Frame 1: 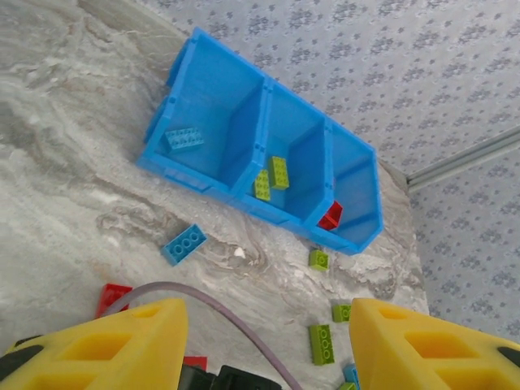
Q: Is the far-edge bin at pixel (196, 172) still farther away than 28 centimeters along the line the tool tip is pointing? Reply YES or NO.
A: YES
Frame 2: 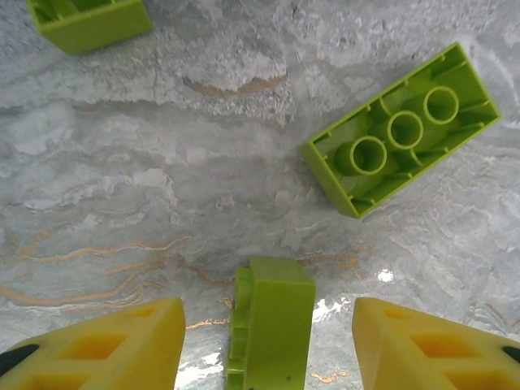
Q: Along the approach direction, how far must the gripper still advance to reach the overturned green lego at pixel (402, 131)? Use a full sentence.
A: Along the tool axis, the overturned green lego at pixel (402, 131) sits beyond the tool tip by 4.8 centimeters.
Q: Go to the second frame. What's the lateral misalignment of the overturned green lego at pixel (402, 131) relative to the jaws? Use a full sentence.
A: The side offset from the fingertips to the overturned green lego at pixel (402, 131) works out to 4.9 centimeters right.
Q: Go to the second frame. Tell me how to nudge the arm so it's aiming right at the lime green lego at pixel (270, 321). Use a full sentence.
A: The end effector points straight at the lime green lego at pixel (270, 321) after shifting 0.1 centimeters right and 0.5 centimeters down.
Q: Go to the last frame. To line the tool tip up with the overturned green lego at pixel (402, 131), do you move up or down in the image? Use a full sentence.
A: Per the wrist feed, pointing the jaws at the overturned green lego at pixel (402, 131) needs a move up.
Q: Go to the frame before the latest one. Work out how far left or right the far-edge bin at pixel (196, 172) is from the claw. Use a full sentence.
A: The left/right gap between the gripper fingers and the far-edge bin at pixel (196, 172) measures 10.7 centimeters left.
